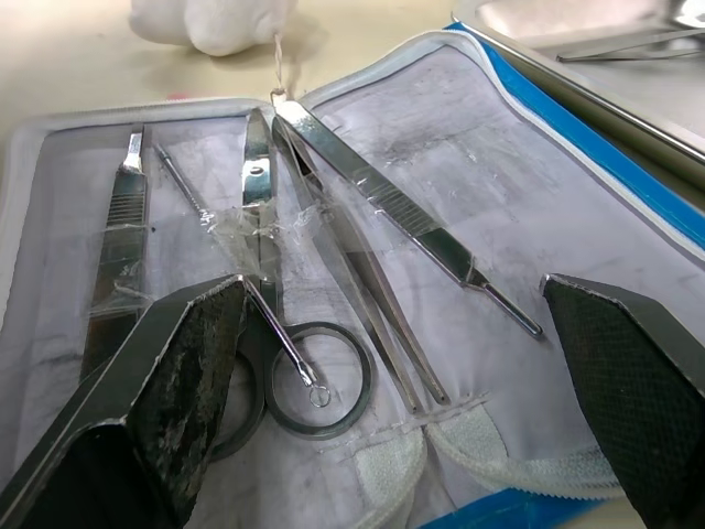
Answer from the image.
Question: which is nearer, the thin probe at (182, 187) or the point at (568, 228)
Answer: The point at (568, 228).

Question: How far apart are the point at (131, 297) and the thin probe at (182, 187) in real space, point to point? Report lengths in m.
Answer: ~0.047 m.

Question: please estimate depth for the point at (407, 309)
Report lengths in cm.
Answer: ~10.8 cm.

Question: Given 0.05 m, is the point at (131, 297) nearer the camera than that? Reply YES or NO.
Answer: NO.

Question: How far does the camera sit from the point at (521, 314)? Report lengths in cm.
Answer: ~10.4 cm.

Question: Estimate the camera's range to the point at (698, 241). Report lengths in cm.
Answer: ~10.4 cm.

